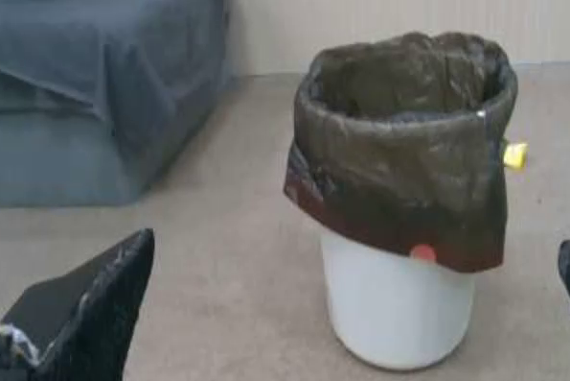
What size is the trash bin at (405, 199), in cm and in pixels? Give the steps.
Physical size ≈ 25.5 cm
Endpoints: (285, 190), (506, 207)
Size in the image = √((506 - 285)² + (207 - 190)²) = 222 px
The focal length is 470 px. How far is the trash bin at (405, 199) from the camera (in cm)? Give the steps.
Distance = focal length × physical size / size in the image = 470 × 25.5 / 222 = 54.0 cm
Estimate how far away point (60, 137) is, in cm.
96.6
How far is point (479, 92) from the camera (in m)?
0.60
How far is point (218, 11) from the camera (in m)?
1.35
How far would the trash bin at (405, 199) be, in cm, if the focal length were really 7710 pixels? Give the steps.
Distance = focal length × physical size / size in the image = 7710 × 25.5 / 222 = 885.6 cm
